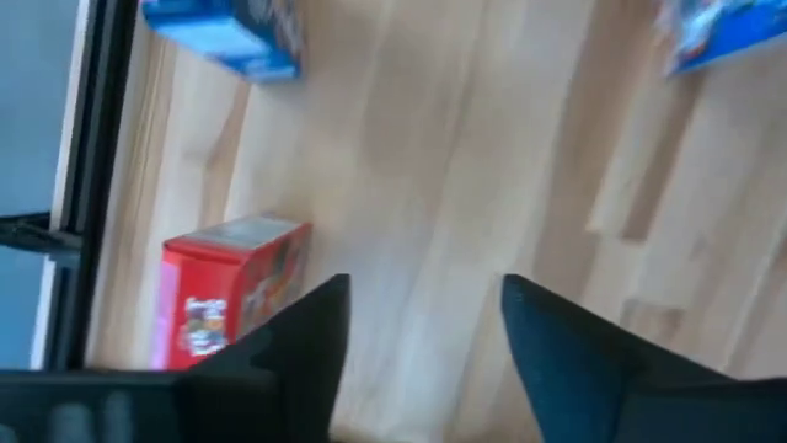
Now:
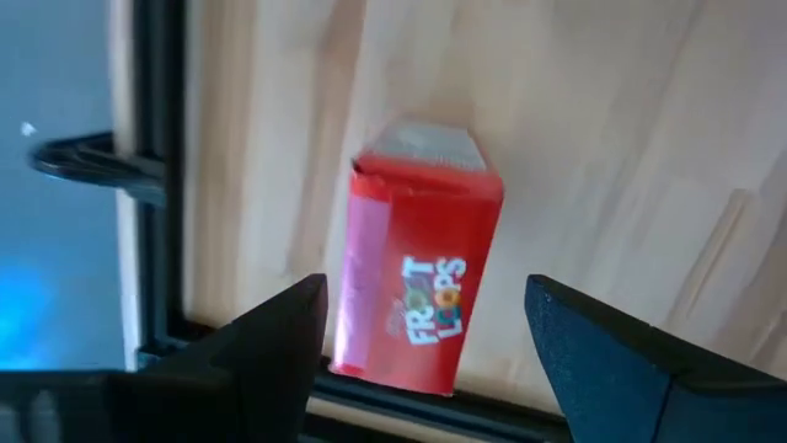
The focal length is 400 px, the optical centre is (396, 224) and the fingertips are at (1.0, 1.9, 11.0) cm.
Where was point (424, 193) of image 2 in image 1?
[201, 261]
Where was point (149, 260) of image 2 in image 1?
[60, 313]
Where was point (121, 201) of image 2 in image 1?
[46, 265]
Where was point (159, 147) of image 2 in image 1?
[80, 226]
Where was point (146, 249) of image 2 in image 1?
[60, 304]
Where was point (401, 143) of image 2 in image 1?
[224, 231]
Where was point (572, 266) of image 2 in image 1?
[386, 324]
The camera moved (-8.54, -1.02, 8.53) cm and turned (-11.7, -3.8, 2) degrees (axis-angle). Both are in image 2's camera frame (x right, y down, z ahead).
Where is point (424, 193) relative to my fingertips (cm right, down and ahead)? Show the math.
In image 1: (201, 261)
Lens distortion: small
With the camera's turn undone = (201, 261) rotated by (11.7, 3.8, -2) degrees = (233, 185)
Parallax in x = 233 - 424 = -191 px
Pixels from centre = 233 - 396 = -163 px
Depth = (focal length * move right - pixels from centre * move ahead) / parallax = (400 * (-8.54) - (-163) * 8.53) / (-191) = (-3416 - (-1390.39)) / (-191) = -2025.61 / (-191) = 10.6 cm
Right of the camera = (x - centre x) * depth / focal length = (424 - 396) * 10.6 / 400 = 0.7 cm
Down from the camera = (y - centre y) * depth / focal length = (193 - 224) * 10.6 / 400 = -0.8 cm
Offset = (right, down, depth) - fingertips = (0.7, -0.8, 10.6) - (1.0, 1.9, 11.0) = (-0.3, -2.7, -0.4) cm
Between the fingers? no
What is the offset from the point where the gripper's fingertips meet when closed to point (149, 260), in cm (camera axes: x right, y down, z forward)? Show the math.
In image 1: (60, 313)
Lens distortion: small, but there's too little parallax to triangulate reliably
Depth: about 25.4 cm
Right of the camera: about -15.9 cm
Down from the camera: about 2.3 cm
Offset = (right, down, depth) - fingertips = (-15.9, 2.3, 25.4) - (1.0, 1.9, 11.0) = (-16.9, 0.4, 14.4) cm
Between the fingers? no
